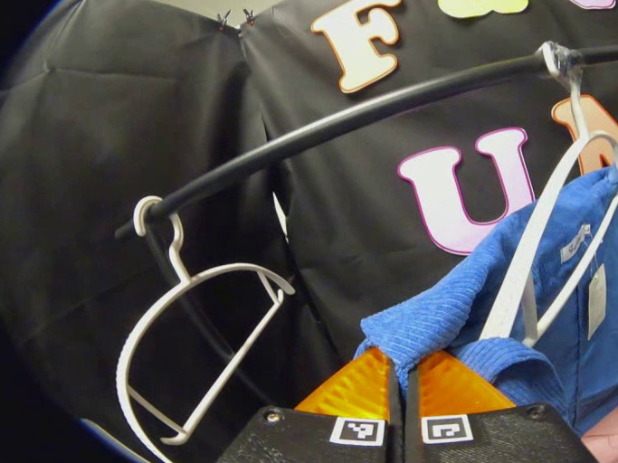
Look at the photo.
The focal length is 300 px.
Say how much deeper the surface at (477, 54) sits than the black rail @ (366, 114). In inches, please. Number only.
11.1
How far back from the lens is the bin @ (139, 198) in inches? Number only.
not found
